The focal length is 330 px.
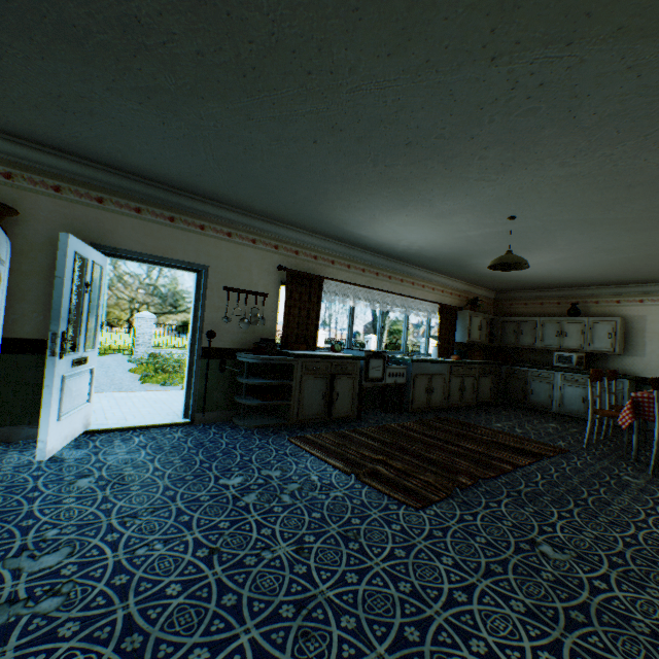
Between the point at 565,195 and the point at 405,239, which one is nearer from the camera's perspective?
the point at 565,195

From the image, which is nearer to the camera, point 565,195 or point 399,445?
point 565,195

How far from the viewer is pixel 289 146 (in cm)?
316

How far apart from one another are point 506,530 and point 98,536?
296 centimetres

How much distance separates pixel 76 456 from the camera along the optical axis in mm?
3324

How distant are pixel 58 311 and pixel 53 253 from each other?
1139mm

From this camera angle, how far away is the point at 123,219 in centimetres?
414

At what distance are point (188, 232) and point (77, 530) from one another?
3.65m

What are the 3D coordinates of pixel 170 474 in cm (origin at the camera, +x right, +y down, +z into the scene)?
(-150, 137, 311)

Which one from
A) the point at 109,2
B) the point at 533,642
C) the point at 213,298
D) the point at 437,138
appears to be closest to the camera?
the point at 533,642

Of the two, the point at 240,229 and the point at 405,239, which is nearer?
the point at 240,229

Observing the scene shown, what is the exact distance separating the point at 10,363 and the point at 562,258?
326 inches

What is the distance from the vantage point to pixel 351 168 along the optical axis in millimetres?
3465

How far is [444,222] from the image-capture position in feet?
15.6

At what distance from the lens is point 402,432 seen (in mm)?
5137

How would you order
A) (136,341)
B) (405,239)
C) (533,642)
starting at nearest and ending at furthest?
1. (533,642)
2. (405,239)
3. (136,341)

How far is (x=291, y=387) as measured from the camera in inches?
194

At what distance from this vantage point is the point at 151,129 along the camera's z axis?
307 cm

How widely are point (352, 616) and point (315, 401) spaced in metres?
3.53

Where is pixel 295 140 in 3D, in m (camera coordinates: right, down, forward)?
(-0.32, -1.75, 3.05)

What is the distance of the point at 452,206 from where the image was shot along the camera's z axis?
4188 millimetres

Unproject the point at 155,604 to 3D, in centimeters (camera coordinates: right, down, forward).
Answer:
(-87, 139, 166)

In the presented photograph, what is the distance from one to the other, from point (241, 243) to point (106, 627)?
14.8ft
